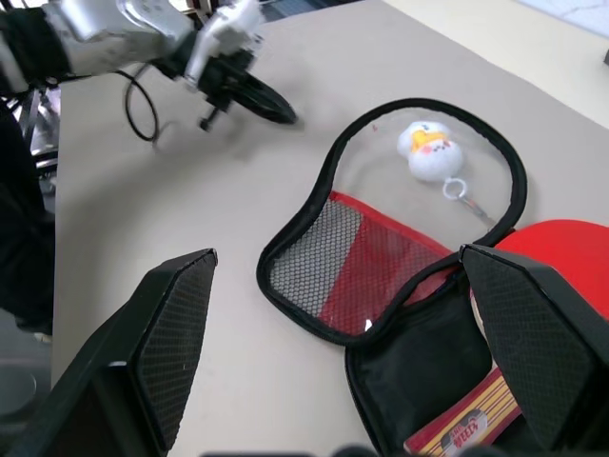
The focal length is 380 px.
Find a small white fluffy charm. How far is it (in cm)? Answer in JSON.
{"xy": [434, 156], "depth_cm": 36.2}
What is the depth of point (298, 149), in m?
0.419
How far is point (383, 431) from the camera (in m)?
0.224
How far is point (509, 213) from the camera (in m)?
0.317
